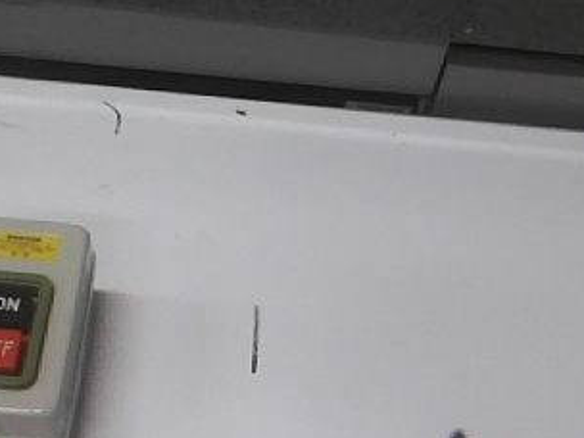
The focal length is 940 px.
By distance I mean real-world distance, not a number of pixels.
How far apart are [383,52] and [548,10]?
0.085 meters

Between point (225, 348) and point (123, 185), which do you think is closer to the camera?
point (225, 348)

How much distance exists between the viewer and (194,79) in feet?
1.772

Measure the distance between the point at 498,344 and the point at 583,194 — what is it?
0.119 meters

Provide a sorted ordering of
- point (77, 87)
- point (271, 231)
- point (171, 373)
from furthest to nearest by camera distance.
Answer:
point (77, 87) > point (271, 231) > point (171, 373)

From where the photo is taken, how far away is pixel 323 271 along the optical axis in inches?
18.06

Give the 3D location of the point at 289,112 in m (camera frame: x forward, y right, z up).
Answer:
(0.532, -0.002, 0.059)

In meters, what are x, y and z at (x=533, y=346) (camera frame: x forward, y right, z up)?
(0.446, 0.110, -0.059)

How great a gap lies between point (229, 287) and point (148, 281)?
0.125ft

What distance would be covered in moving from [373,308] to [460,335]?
0.134 feet

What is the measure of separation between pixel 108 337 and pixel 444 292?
162 mm

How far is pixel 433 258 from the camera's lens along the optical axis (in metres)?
0.475

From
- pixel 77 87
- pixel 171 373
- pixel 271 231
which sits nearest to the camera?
pixel 171 373

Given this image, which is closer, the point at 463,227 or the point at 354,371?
the point at 354,371

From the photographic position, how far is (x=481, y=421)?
41.3cm

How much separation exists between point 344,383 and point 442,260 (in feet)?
0.305

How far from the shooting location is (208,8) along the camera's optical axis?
48.7cm

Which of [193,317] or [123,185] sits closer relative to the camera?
[193,317]

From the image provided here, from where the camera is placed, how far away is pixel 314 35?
1.689 feet

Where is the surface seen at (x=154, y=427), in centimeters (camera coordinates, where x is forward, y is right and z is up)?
(38.6, -5.7, -8.7)

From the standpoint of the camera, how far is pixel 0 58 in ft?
1.750

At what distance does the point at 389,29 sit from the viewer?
497 mm

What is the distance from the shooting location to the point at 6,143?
1.598 ft
